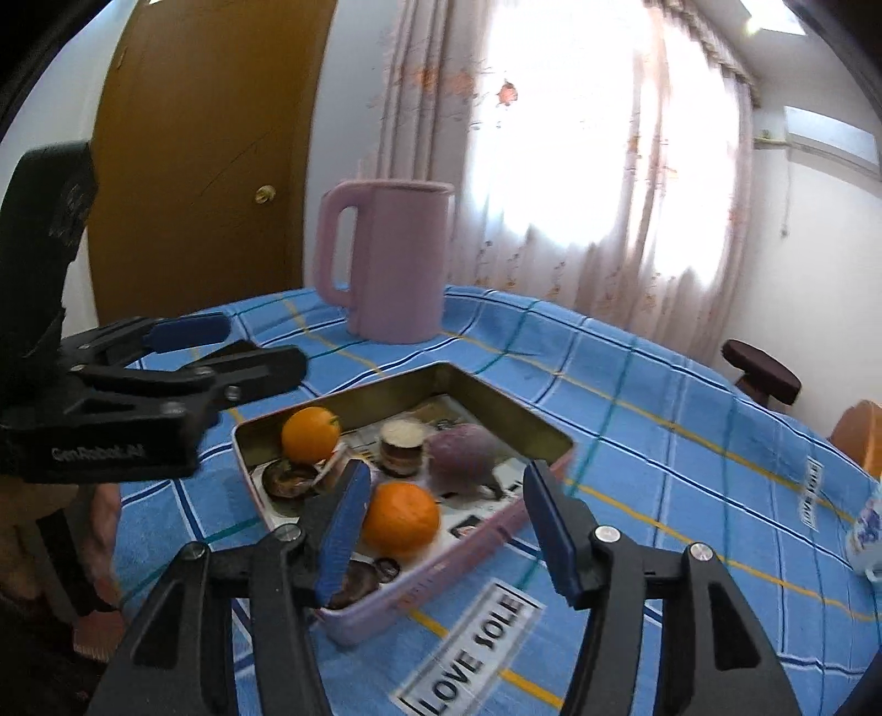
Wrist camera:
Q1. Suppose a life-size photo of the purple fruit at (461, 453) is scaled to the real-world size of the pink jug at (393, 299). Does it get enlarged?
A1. Yes.

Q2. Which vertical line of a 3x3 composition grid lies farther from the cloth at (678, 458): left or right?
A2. Left.

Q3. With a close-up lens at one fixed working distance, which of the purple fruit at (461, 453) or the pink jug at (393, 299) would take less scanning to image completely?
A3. The purple fruit.

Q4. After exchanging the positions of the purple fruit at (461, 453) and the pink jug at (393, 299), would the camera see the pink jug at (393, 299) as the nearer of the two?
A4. Yes.

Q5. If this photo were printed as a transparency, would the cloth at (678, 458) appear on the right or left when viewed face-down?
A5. Left.

